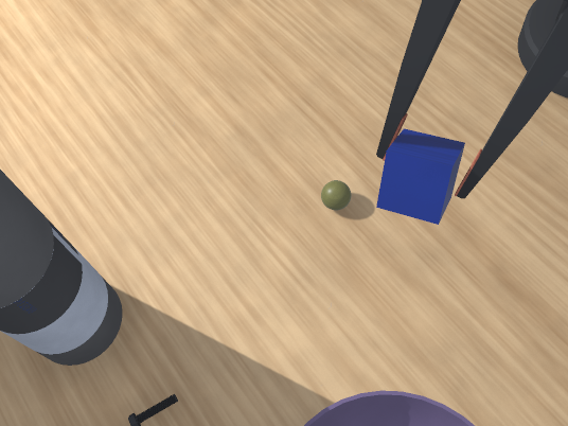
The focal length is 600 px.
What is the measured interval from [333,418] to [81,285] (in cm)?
22.6

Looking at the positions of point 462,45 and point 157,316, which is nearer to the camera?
point 157,316

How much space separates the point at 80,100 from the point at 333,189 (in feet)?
1.08

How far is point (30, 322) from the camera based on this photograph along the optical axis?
451 millimetres

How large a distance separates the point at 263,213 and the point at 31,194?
257 mm

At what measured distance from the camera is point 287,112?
26.28 inches

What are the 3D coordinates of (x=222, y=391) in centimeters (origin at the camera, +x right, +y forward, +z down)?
(-5.5, 53.1, 15.8)

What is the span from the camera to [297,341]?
1.792 feet

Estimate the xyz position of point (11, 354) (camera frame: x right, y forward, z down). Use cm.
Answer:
(-25.9, 56.4, 13.4)

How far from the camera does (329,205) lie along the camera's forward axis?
588 millimetres

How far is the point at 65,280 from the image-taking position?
455mm

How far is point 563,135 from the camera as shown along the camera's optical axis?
62.3 centimetres

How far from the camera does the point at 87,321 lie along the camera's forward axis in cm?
50.5

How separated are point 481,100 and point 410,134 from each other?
0.34 m

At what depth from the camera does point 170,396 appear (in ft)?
1.72
